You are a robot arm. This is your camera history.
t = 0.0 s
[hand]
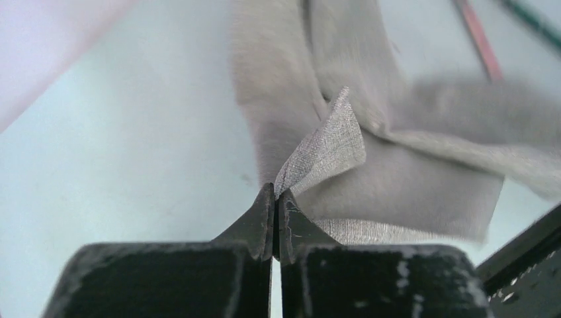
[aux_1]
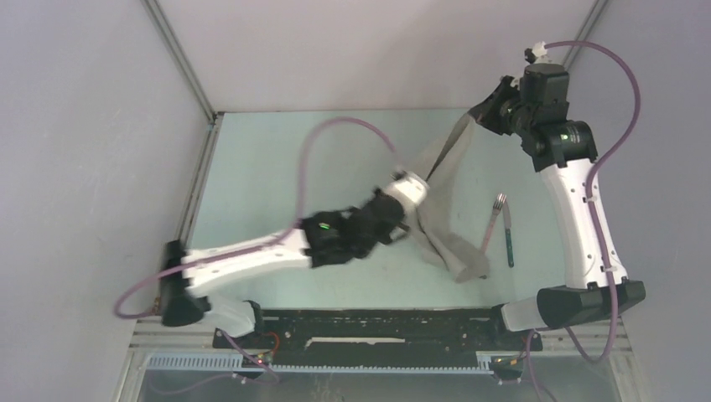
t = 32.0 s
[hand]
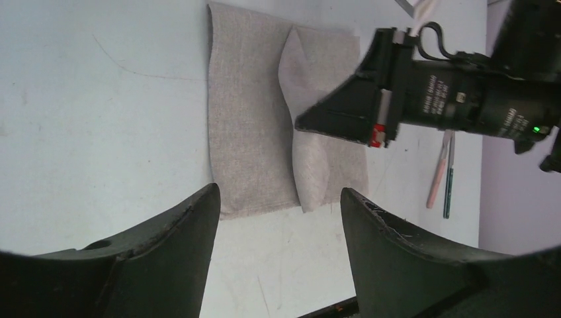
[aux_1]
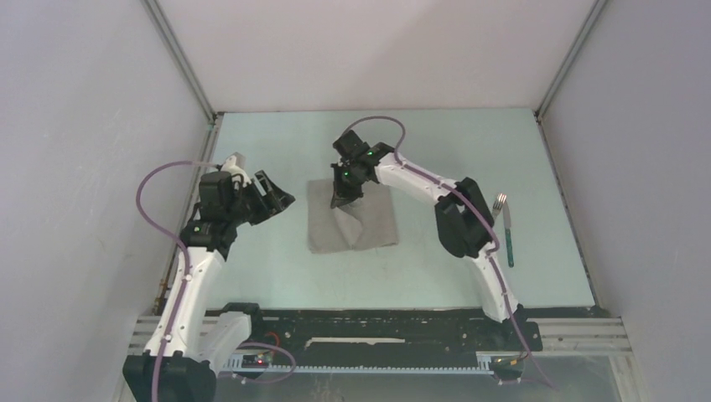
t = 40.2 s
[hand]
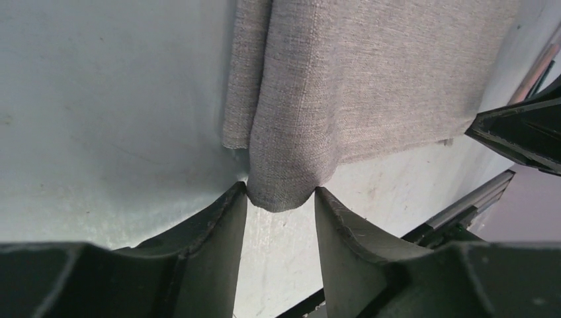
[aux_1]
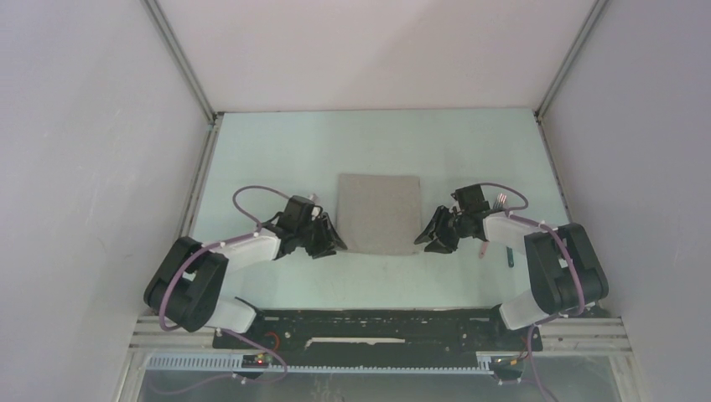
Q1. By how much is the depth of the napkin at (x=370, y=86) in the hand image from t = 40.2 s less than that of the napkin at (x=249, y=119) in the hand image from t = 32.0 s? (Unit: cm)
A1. 17.6 cm

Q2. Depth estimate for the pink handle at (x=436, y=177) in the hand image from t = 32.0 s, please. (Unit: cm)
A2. 61.1 cm

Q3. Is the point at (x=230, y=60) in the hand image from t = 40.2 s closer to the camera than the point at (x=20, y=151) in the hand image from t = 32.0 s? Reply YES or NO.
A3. YES

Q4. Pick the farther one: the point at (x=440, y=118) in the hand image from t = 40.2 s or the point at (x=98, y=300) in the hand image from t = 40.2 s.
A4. the point at (x=440, y=118) in the hand image from t = 40.2 s

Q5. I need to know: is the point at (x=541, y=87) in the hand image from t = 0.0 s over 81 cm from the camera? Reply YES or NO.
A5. NO

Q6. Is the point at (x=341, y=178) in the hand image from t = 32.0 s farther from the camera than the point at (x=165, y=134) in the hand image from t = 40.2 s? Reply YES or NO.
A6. YES

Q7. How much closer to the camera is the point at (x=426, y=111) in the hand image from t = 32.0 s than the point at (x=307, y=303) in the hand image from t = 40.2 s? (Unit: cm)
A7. 4.2 cm

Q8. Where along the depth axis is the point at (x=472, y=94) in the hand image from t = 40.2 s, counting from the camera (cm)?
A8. 27.4 cm

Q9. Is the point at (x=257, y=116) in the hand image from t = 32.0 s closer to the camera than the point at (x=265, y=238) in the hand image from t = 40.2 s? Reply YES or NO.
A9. NO

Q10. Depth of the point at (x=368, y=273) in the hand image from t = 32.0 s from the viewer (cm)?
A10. 10.1 cm

